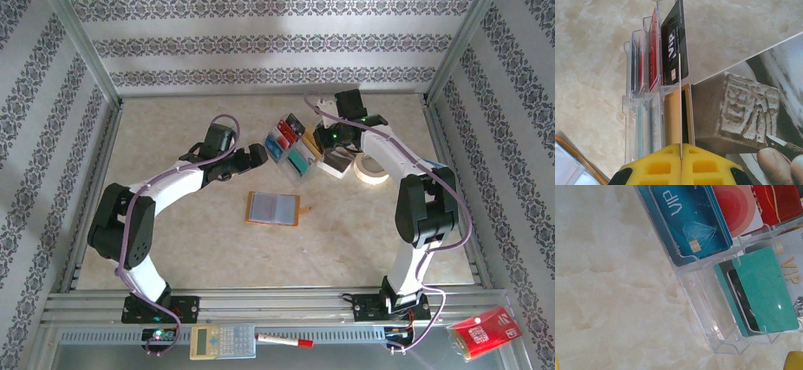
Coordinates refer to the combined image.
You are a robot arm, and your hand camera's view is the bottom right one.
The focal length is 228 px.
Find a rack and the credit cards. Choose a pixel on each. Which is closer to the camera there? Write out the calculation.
Rack: at (719, 341), depth ≈ 25.2 cm
Credit cards: at (687, 211), depth ≈ 19.4 cm
Comparison: 19.4 < 25.2
Closer to the camera: credit cards
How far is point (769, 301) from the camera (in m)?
0.214
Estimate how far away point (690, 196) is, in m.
0.188
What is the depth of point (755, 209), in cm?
18.8
